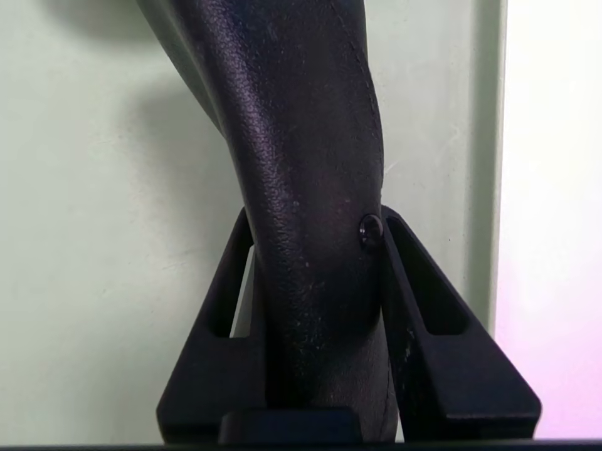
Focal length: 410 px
Does pixel (448,348) fall at a range of less than 4 cm from the camera?
1: Yes
2: No

2: No

For this image, determine the depth of pixel (97,123).
1: 35.6 cm
2: 17.3 cm

2: 17.3 cm

Can you tell if pixel (193,232) is more than 30 cm away from the camera?
1: No
2: Yes

1: No

